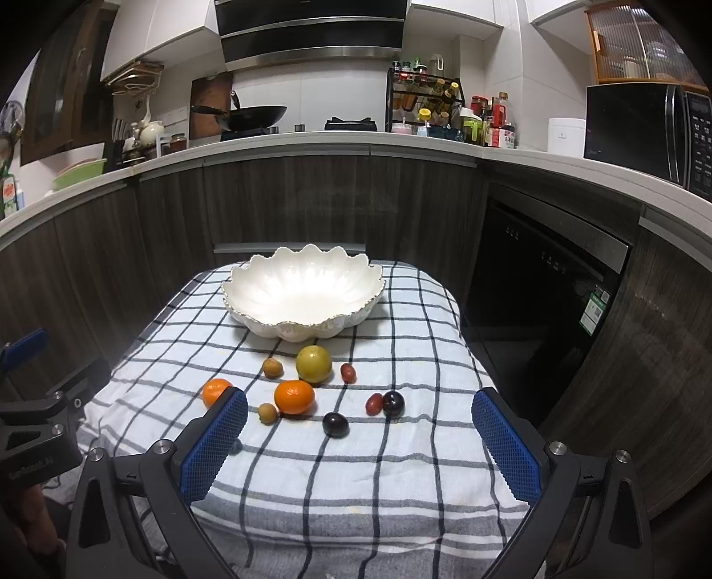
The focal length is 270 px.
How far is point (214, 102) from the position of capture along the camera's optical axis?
3.346 feet

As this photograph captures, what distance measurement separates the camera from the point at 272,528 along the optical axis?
0.18 meters

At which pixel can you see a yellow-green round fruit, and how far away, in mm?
(314,364), 329 mm

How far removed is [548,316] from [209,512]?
2.214 feet

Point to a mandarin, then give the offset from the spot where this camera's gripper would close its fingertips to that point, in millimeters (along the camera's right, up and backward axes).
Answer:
(294,397), offset (-72, -61, -152)

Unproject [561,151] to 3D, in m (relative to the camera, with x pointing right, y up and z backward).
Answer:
(0.670, 0.515, -0.613)

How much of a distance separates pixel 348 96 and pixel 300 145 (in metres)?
0.64

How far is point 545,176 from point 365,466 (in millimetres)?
657

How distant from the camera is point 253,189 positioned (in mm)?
828

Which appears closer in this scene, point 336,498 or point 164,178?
point 336,498

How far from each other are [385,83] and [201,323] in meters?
1.35

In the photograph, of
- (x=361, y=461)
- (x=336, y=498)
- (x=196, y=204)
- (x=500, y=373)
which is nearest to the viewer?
(x=336, y=498)

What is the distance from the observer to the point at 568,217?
1.342ft

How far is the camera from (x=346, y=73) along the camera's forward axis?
3.287ft

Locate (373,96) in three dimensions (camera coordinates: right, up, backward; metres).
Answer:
(0.067, 1.051, -1.075)

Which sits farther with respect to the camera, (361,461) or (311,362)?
(311,362)

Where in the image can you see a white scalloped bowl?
[249,307]

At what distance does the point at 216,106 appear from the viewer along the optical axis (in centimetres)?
103.3

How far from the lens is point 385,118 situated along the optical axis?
44.91 inches

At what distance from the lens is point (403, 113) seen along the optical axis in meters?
1.08
